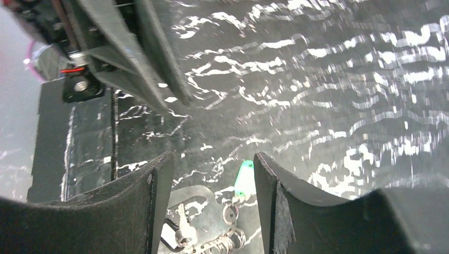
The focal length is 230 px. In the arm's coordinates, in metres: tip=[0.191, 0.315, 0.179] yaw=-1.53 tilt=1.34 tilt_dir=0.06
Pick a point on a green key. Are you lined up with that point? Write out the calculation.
Green key: at (245, 177)
Where the gripper would land, going straight down: (230, 200)
Gap right in the picture ≈ 0.021 m
Gap up in the picture ≈ 0.028 m
Picture right, in the arm's axes = (cos(yaw), sin(yaw)) = (cos(-1.53), sin(-1.53)) = (0.041, -0.999)
Picture up, in the arm's axes = (-sin(yaw), cos(yaw)) = (0.999, 0.041)
Move = gap right × picture right + gap up × picture up = 0.021 × (0.041, -0.999) + 0.028 × (0.999, 0.041) = (0.029, -0.020) m
New position = tip + move = (0.191, 0.315) + (0.029, -0.020) = (0.220, 0.295) m
Length of the move = √(0.029² + (-0.020)²) = 0.035 m
Lined up (within 0.02 m)? 0.035 ≥ 0.02, so no
